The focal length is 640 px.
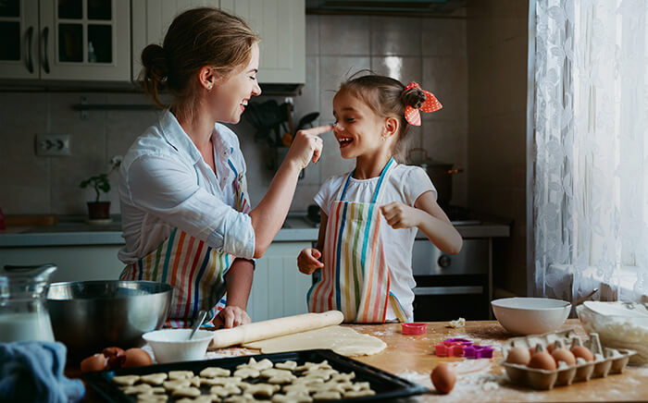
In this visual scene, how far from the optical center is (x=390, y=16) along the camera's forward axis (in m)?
3.05

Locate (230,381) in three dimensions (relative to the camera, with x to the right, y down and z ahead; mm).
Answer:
(-129, 250, 892)

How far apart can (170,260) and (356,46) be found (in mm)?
1849

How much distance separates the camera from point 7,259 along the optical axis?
234 cm

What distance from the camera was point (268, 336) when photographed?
1.17 metres

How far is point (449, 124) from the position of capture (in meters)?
3.11

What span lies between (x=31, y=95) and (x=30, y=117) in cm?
10

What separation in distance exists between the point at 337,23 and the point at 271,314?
4.61ft

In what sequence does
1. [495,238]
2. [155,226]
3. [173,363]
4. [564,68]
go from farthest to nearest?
1. [495,238]
2. [564,68]
3. [155,226]
4. [173,363]

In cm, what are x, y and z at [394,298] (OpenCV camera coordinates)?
(18, 24, 159)

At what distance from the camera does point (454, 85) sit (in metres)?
3.11

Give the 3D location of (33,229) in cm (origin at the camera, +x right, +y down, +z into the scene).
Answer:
(-112, 11, 249)

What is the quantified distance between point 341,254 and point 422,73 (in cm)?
168

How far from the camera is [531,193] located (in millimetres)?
2307

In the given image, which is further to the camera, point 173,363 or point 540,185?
point 540,185

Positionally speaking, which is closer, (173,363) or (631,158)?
(173,363)

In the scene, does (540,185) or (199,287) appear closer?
(199,287)

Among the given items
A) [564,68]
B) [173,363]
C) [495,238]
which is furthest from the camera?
[495,238]

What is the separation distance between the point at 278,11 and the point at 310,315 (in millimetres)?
1743

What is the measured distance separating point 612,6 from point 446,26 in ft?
4.40

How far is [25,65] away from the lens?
255cm

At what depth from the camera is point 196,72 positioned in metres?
1.54

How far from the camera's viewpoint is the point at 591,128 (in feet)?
6.20
